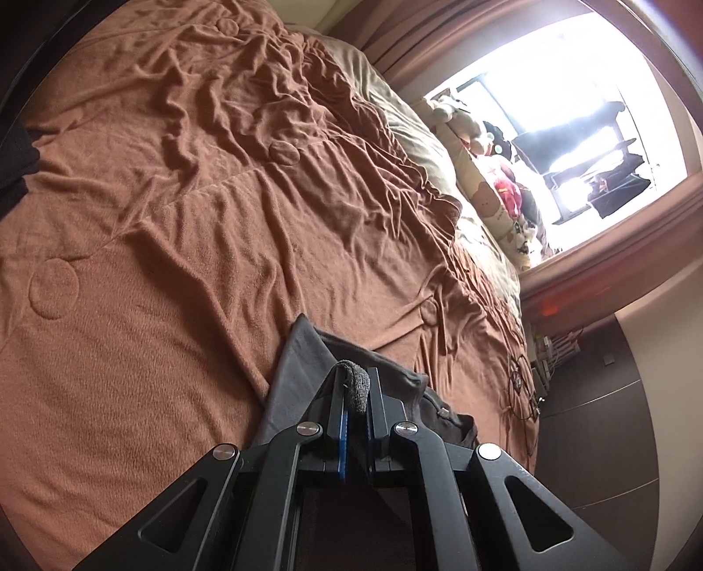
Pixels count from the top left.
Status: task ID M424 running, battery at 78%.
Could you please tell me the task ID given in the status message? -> M424
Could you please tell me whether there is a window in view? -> Yes, there is a bright window in view.
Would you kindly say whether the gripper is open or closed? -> The gripper looks nearly closed, with its fingers close together.
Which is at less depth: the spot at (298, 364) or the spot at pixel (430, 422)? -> the spot at (298, 364)
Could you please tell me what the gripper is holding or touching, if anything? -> The gripper appears to be pinching a piece of dark grey fabric.
